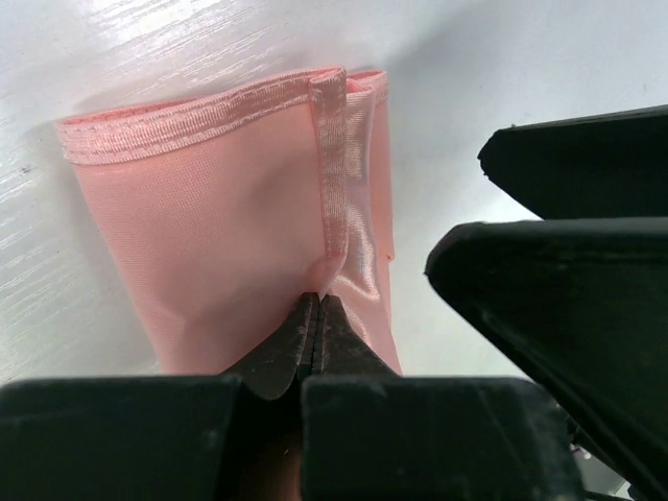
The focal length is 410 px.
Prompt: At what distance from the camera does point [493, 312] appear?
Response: 6.3 cm

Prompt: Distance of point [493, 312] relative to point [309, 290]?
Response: 8.3 cm

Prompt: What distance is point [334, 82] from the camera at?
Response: 11.6 cm

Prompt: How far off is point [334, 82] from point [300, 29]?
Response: 2.1 cm

